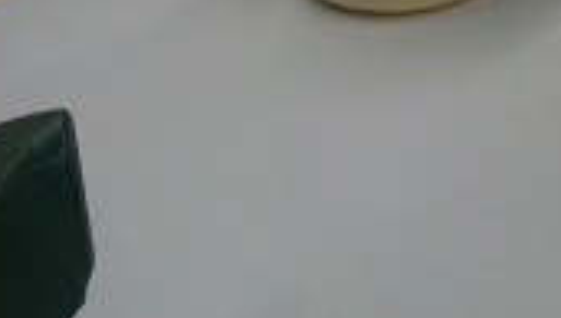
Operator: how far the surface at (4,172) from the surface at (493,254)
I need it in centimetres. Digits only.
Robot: 15.6
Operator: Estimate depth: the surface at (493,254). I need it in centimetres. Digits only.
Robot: 20.3
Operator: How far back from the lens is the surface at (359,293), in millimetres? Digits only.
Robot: 199
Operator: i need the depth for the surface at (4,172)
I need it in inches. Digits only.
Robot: 3.1
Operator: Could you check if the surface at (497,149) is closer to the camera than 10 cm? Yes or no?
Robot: no
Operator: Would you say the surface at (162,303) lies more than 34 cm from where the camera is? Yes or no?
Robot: no
